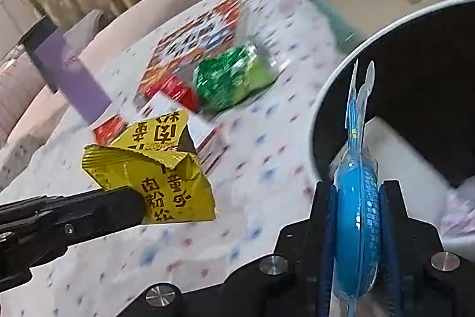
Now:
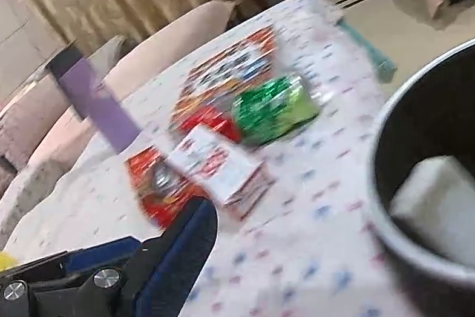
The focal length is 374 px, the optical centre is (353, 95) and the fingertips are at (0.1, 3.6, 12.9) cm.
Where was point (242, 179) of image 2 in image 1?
[196, 145]
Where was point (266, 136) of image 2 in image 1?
[224, 102]
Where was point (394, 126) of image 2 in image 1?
[341, 91]
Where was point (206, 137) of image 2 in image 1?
[165, 105]
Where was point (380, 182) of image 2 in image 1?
[321, 146]
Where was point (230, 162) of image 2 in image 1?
[186, 128]
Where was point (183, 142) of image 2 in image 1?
[143, 110]
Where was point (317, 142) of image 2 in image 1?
[270, 108]
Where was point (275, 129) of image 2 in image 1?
[232, 96]
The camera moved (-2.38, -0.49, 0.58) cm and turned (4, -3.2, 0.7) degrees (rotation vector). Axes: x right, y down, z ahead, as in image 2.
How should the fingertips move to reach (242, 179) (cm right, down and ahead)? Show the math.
Match in image 1: (196, 145)
Lens distortion: too large to triangulate
Depth ≈ 28.1 cm
Right of the camera ≈ -8.8 cm
Down from the camera ≈ 6.6 cm
Offset = (right, down, depth) - fingertips = (-8.8, 6.6, 28.1) - (0.1, 3.6, 12.9) = (-8.9, 3.0, 15.2) cm
Is that point where the fingertips would close? no
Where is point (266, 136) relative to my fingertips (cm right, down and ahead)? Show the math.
Match in image 1: (224, 102)
Lens distortion: too large to triangulate
Depth ≈ 34.6 cm
Right of the camera ≈ -8.2 cm
Down from the camera ≈ 3.8 cm
Offset = (right, down, depth) - fingertips = (-8.2, 3.8, 34.6) - (0.1, 3.6, 12.9) = (-8.3, 0.2, 21.7) cm
Is that point where the fingertips would close? no
